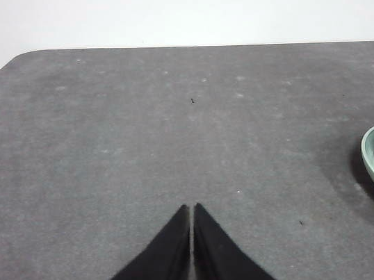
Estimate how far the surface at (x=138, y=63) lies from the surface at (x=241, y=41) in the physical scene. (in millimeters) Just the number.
245

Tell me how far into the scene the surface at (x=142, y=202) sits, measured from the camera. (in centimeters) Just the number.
29.5

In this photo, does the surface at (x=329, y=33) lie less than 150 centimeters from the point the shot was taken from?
yes

